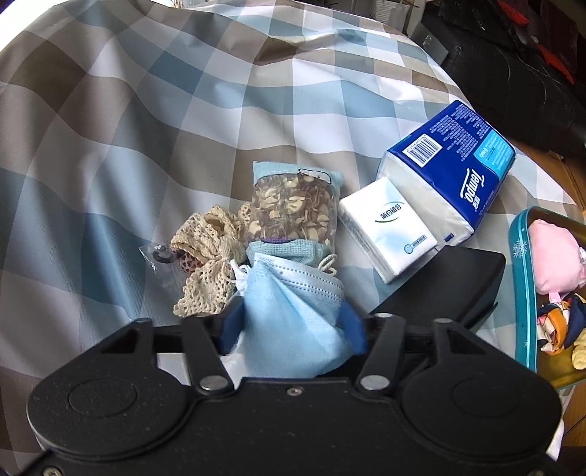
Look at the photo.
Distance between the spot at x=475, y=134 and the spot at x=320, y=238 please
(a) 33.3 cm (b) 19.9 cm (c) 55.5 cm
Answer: b
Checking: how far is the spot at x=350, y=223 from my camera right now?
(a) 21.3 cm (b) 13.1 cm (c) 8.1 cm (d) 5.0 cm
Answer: a
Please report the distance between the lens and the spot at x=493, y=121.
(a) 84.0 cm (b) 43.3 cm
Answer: a
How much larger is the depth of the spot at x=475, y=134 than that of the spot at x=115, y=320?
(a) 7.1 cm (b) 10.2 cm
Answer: a
